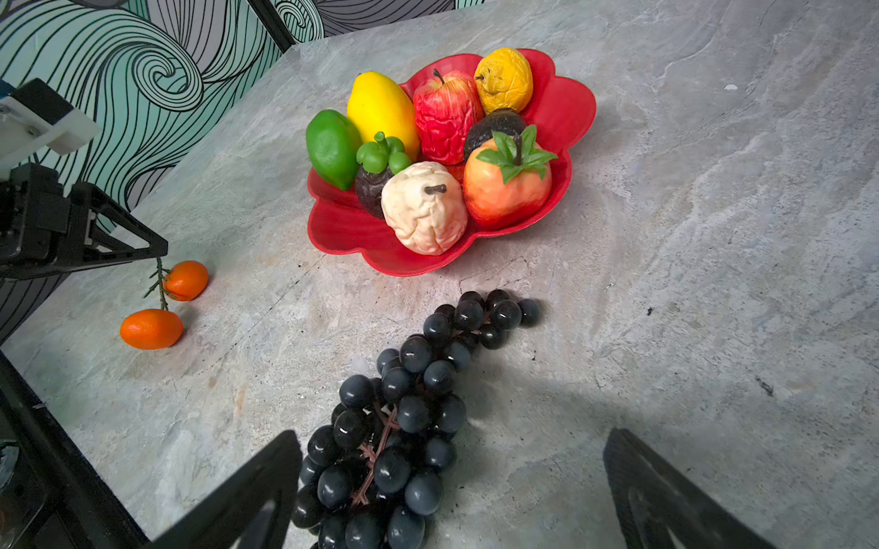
Question: gripper-frame offset to the lemon located at 505,84? Roughly is fine. Reply in plain English.
Answer: 5 centimeters to the right, 10 centimeters up and 24 centimeters forward from the fingertips.

Question: State the distance between the gripper fingertips and the fruit bowl located at 343,229. Roughly is fine. Tell me briefly.
Answer: Approximately 22 centimeters.

